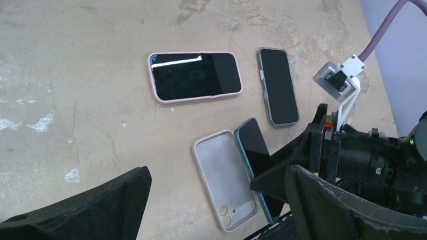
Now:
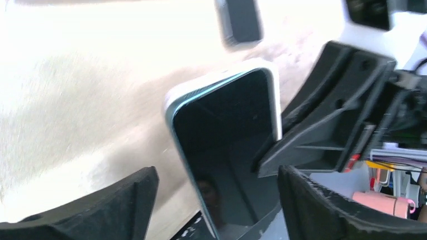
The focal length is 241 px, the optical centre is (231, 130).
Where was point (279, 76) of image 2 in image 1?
hidden
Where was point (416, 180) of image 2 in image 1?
out of view
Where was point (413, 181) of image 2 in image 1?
out of view
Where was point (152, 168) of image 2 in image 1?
on the gripper
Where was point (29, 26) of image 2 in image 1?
[161, 117]
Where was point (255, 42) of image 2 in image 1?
[292, 123]
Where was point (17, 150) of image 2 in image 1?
hidden
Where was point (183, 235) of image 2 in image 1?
out of view
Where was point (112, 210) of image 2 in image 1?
on the gripper
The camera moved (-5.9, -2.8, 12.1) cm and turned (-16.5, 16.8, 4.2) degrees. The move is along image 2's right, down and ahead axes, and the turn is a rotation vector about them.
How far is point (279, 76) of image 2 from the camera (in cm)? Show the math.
Same point in image 1: hidden, so can't triangulate
Depth by eye: about 40.1 cm
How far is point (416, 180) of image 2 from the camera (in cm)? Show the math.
Same point in image 1: out of view, so can't triangulate
Depth by eye: about 126.7 cm
